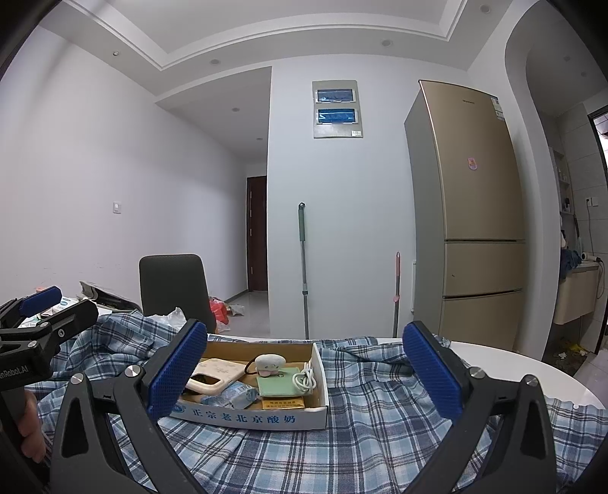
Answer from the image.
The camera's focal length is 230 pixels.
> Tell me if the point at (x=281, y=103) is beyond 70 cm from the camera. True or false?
true
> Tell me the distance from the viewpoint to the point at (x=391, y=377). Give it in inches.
13.1 in
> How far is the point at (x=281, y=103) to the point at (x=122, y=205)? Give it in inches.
60.2 in
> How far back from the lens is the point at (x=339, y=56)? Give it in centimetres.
135.1 cm
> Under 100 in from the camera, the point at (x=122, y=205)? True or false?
true
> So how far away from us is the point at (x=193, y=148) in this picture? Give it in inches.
97.6 in
